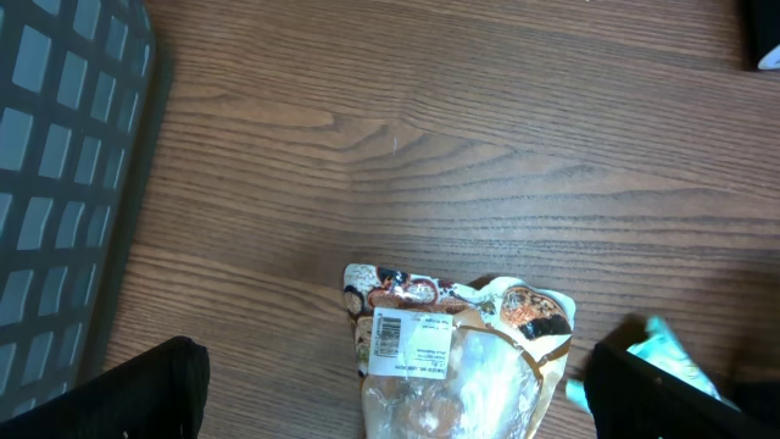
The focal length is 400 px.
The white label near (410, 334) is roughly 47mm across.
